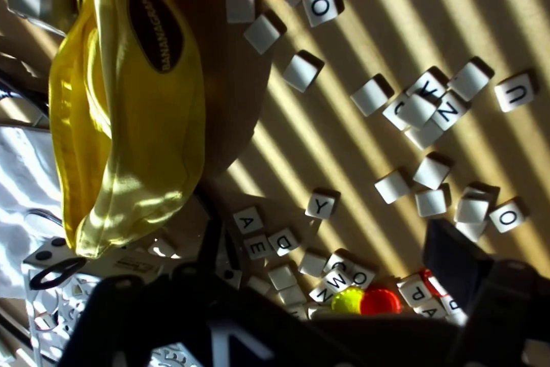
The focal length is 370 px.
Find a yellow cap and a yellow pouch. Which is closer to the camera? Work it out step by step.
Yellow cap: pixel (347, 300), depth ≈ 30.0 cm
Yellow pouch: pixel (153, 127), depth ≈ 23.7 cm
Depths: 23.7 < 30.0
Answer: yellow pouch
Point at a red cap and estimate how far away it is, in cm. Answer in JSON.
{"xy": [381, 302], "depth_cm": 29.6}
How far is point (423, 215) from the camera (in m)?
0.274
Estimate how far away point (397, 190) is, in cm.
27.0
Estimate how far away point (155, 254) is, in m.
0.300
